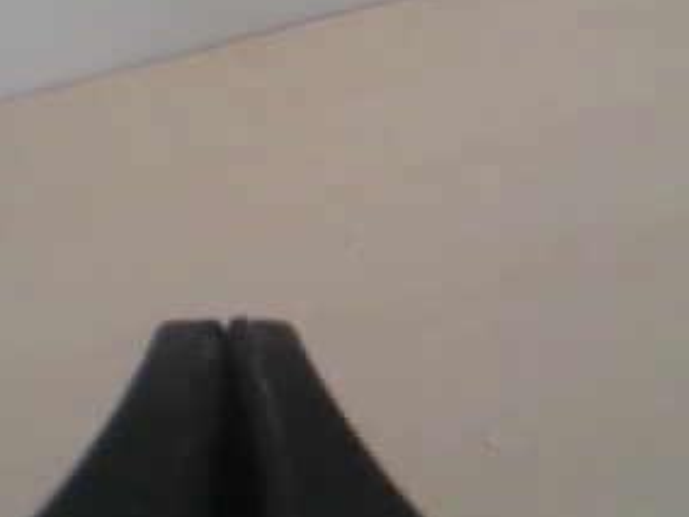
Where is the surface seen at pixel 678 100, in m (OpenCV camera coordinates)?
(0.148, -0.071, 0.546)

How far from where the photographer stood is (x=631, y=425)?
0.40 m

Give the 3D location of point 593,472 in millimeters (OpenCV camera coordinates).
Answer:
(74, 63, 384)

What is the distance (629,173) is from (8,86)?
36.7cm

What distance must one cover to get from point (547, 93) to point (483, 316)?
0.16 metres

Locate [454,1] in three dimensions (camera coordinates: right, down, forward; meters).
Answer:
(0.064, -0.146, 0.677)

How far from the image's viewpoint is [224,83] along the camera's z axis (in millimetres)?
646

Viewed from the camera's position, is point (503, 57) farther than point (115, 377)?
Yes

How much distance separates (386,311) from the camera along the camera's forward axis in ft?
1.52

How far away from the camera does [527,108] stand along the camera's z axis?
0.57m

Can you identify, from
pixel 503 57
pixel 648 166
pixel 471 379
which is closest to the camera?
pixel 471 379

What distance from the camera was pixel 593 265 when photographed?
18.28 inches

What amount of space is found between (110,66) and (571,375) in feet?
1.23

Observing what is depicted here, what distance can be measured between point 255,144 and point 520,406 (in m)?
0.22

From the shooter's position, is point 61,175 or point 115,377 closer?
point 115,377

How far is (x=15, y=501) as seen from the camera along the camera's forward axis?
416mm

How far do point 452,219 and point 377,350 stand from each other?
8.2 centimetres

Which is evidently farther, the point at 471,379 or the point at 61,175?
the point at 61,175

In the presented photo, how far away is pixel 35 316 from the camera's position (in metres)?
0.50

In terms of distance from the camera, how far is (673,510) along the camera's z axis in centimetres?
36.9

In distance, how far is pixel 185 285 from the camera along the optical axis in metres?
0.50

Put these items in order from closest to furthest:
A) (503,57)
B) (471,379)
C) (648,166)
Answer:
1. (471,379)
2. (648,166)
3. (503,57)

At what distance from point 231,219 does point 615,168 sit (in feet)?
0.54
